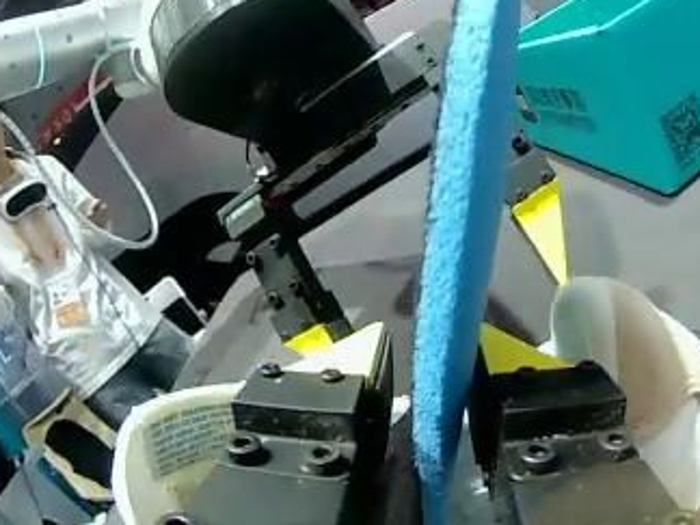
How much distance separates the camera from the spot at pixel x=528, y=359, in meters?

0.092 meters

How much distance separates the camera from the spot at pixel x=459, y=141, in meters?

0.069 meters

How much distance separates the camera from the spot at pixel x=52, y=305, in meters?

1.083 meters

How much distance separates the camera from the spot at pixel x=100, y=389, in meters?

1.100 meters

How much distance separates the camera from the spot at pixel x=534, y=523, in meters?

0.057 meters

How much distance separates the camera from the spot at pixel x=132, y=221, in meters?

2.652 meters

